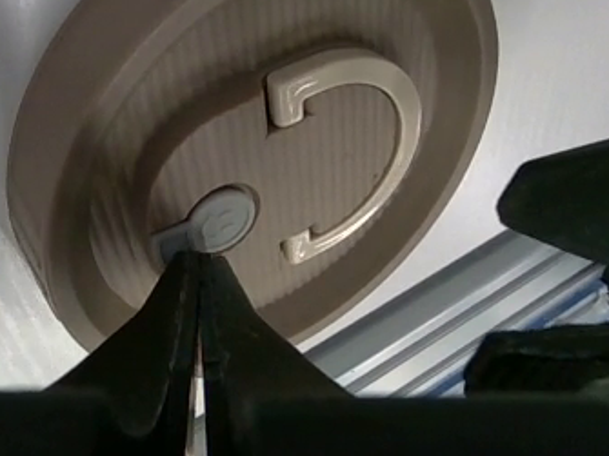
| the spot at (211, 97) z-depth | 13.2 centimetres |
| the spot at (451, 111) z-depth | 18.0 centimetres |
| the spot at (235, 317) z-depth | 10.7 centimetres |
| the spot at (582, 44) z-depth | 22.7 centimetres |
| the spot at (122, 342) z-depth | 9.5 centimetres |
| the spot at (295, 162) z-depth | 15.5 centimetres |
